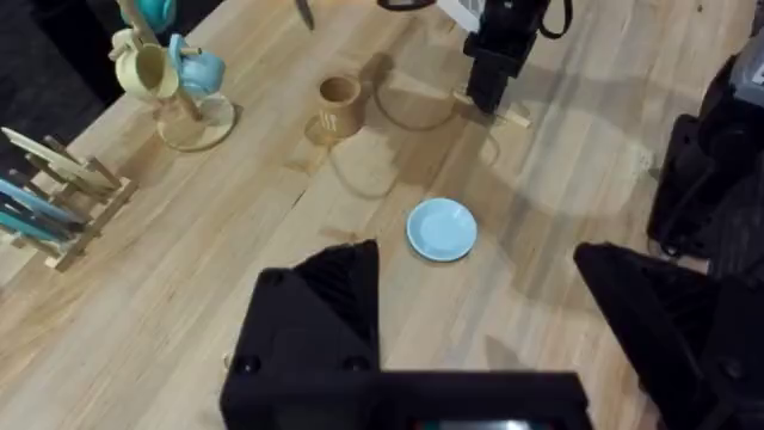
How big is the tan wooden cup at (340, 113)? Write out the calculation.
True span: about 7.7 cm
Endpoints: (339, 75), (342, 137)
Span in the image = sqrt((342 - 339)^2 + (137 - 75)^2) = 62 px
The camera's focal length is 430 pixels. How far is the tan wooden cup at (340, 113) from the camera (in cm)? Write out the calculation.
Depth = focal length * true span / span in the image = 430 * 7.7 / 62 = 53.4 cm
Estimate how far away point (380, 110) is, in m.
0.594
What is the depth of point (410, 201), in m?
0.524
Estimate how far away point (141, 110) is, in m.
0.601
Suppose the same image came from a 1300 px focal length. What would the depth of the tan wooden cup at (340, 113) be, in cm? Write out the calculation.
Depth = focal length * true span / span in the image = 1300 * 7.7 / 62 = 161.5 cm
